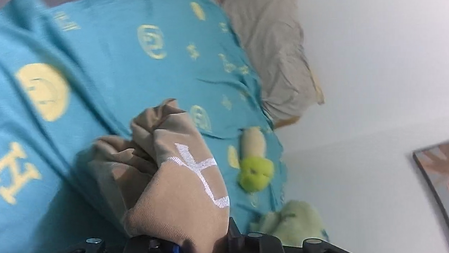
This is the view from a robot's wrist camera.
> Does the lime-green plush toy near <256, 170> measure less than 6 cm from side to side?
No.
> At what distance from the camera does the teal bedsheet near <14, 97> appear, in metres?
0.211 m.
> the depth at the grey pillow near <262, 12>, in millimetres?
1022 mm.
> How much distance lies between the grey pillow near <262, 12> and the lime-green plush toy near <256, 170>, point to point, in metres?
0.726 m.
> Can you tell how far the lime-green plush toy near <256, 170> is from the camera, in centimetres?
75.6 cm.
